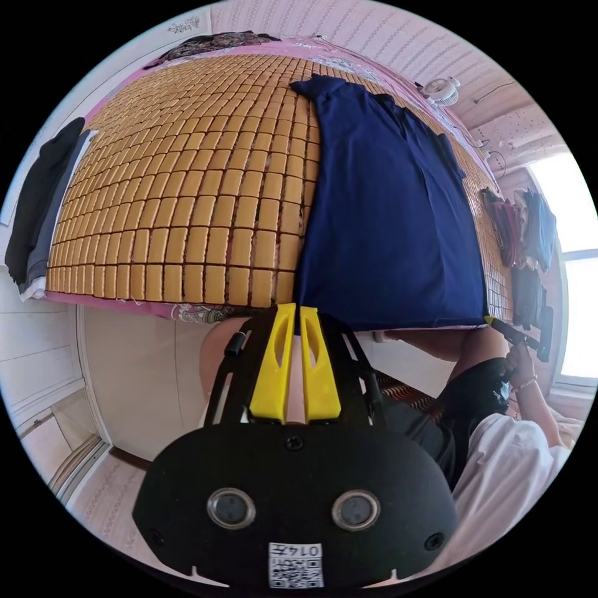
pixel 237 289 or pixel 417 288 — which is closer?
pixel 237 289

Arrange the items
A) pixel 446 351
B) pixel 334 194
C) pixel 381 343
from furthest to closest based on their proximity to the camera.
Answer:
pixel 381 343, pixel 446 351, pixel 334 194

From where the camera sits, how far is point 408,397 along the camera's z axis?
494 mm

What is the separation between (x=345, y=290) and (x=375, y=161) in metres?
0.279

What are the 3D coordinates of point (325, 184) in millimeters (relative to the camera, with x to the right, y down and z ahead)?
(39, -186, 231)

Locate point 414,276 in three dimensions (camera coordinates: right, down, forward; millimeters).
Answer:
(203, -51, 271)

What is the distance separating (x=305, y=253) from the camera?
0.223 meters

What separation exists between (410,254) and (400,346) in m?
1.065

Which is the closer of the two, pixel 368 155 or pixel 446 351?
pixel 368 155

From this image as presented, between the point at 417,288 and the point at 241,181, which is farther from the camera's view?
the point at 417,288

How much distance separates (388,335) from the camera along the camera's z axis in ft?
3.142

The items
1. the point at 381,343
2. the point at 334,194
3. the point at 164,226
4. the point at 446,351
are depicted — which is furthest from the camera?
the point at 381,343

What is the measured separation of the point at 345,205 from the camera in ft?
0.790

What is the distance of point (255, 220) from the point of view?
0.210 meters

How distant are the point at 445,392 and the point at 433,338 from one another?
33.0cm

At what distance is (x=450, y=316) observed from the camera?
12.04 inches

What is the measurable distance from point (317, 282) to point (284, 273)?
0.046m

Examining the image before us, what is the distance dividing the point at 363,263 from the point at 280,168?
193 mm

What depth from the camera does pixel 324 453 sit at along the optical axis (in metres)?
0.043

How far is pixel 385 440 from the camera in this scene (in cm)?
4.4

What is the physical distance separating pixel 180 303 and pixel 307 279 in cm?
17.1

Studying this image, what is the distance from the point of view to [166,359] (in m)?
0.717

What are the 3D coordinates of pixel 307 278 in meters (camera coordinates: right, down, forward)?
(0.009, -0.035, 0.228)
